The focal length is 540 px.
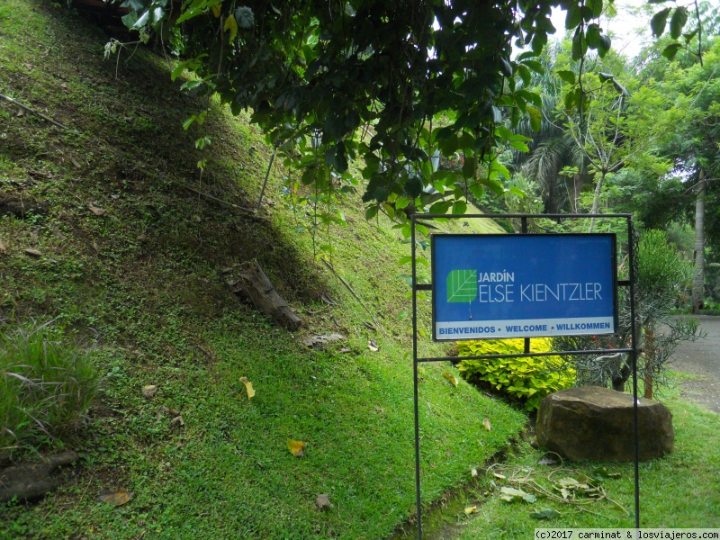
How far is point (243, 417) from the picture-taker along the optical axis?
3.35 metres

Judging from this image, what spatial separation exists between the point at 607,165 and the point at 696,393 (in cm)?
354

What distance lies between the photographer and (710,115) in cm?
1254

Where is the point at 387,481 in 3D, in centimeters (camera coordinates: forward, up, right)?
(344, -135, 18)

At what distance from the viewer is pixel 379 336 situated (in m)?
5.22

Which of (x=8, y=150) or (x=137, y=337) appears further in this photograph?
(x=8, y=150)

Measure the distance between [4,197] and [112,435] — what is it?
6.53ft

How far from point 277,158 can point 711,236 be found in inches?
648

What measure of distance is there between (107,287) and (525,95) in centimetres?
292

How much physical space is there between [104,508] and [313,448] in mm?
1277

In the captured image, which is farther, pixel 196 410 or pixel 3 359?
pixel 196 410

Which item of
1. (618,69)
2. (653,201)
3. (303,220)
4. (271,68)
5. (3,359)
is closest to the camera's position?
(3,359)

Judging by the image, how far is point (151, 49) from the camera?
22.8ft

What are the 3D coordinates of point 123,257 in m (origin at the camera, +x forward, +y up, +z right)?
(3.92, 0.09, -1.72)

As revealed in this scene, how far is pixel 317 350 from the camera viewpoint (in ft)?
14.4

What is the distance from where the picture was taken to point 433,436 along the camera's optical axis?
4141 millimetres

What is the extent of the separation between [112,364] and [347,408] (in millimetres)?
1620

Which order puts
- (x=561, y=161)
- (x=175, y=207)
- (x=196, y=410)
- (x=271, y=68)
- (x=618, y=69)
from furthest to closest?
(x=561, y=161), (x=618, y=69), (x=175, y=207), (x=271, y=68), (x=196, y=410)

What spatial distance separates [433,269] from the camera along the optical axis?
2.77 meters

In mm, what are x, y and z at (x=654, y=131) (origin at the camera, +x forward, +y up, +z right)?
(7945, 2037, 4347)

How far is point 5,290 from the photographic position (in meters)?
3.19

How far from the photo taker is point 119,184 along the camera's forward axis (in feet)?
14.6

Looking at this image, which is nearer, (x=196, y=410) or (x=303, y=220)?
(x=196, y=410)
